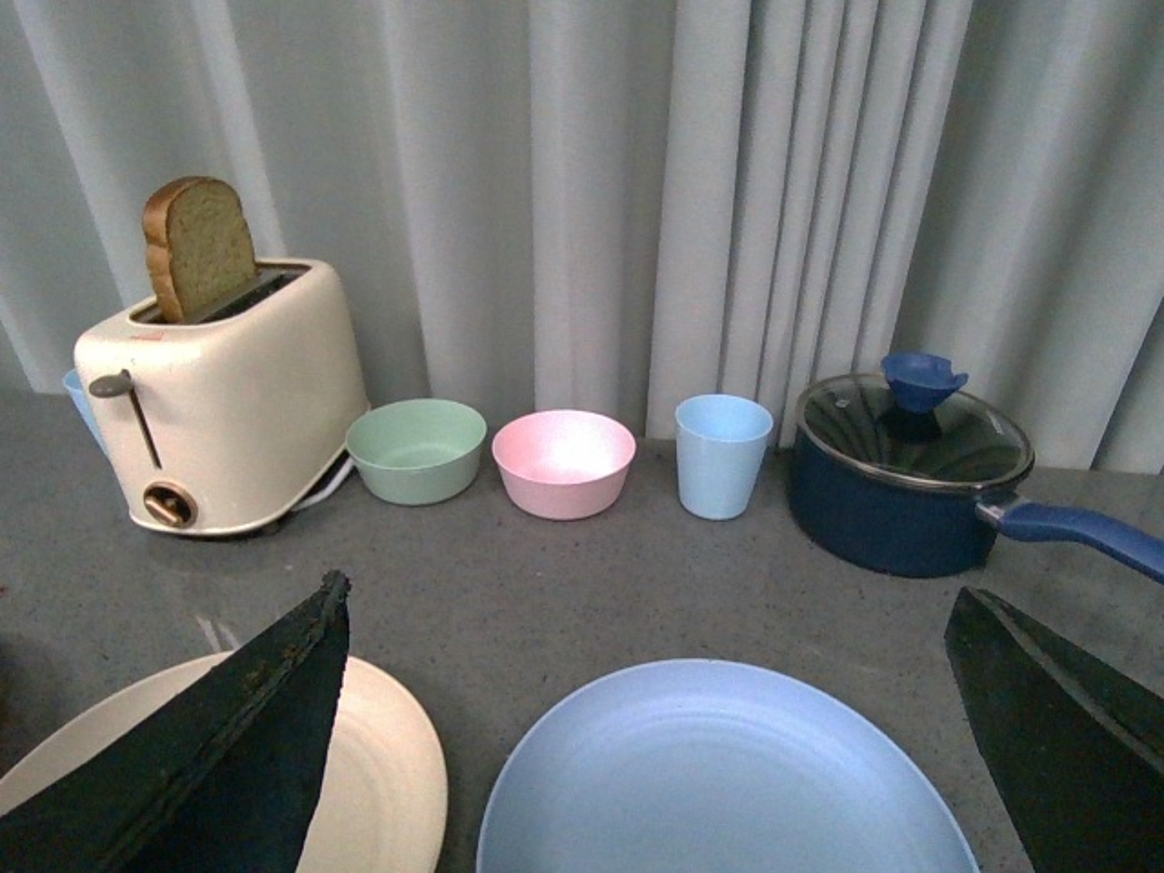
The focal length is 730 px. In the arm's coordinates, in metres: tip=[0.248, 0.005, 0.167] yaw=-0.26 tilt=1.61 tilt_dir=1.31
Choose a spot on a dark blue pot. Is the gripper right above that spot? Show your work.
Dark blue pot: at (908, 475)
Going straight down, the gripper lands: below the picture
Error right in the picture: about 0.206 m
Error up in the picture: about 0.345 m
Picture right, in the arm's axes = (cos(yaw), sin(yaw)) = (cos(-0.26), sin(-0.26)) = (0.966, -0.257)
Picture up, in the arm's axes = (-sin(yaw), cos(yaw)) = (0.257, 0.966)
Move = error right * picture right + error up * picture up = 0.206 * (0.966, -0.257) + 0.345 * (0.257, 0.966) = (0.288, 0.280) m
New position = tip + move = (0.248, 0.005) + (0.288, 0.280) = (0.536, 0.285) m
Length of the move = sqrt(0.288^2 + 0.280^2) = 0.402 m
Lined up (within 0.02 m)? 0.402 >= 0.02, so no
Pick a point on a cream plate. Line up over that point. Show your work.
Cream plate: at (393, 757)
Going straight down, the gripper lands: below the picture
Error right in the picture: about -0.112 m
Error up in the picture: about 0.176 m
Picture right, in the arm's axes = (cos(yaw), sin(yaw)) = (cos(-0.26), sin(-0.26)) = (0.966, -0.257)
Picture up, in the arm's axes = (-sin(yaw), cos(yaw)) = (0.257, 0.966)
Move = error right * picture right + error up * picture up = -0.112 * (0.966, -0.257) + 0.176 * (0.257, 0.966) = (-0.063, 0.199) m
New position = tip + move = (0.248, 0.005) + (-0.063, 0.199) = (0.185, 0.204) m
Length of the move = sqrt((-0.063)^2 + 0.199^2) = 0.209 m
Lined up already (within 0.02 m)? 0.209 >= 0.02, so no
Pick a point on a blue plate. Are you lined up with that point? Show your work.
Blue plate: at (726, 782)
Going straight down, the gripper lands: below the picture
Error right in the picture: about 0.061 m
Error up in the picture: about 0.176 m
Picture right, in the arm's axes = (cos(yaw), sin(yaw)) = (cos(-0.26), sin(-0.26)) = (0.966, -0.257)
Picture up, in the arm's axes = (-sin(yaw), cos(yaw)) = (0.257, 0.966)
Move = error right * picture right + error up * picture up = 0.061 * (0.966, -0.257) + 0.176 * (0.257, 0.966) = (0.104, 0.154) m
New position = tip + move = (0.248, 0.005) + (0.104, 0.154) = (0.352, 0.159) m
Length of the move = sqrt(0.104^2 + 0.154^2) = 0.186 m
Lined up (within 0.02 m)? 0.186 >= 0.02, so no
